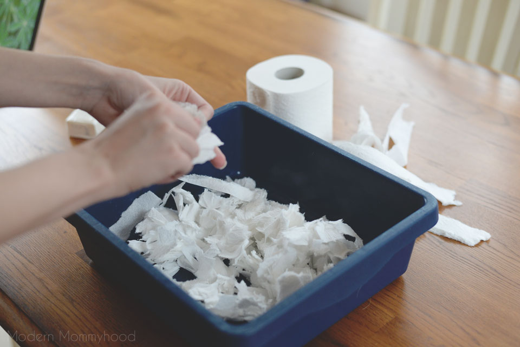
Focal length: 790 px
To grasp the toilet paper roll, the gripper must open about 120 mm.
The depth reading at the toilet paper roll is 1003 mm.
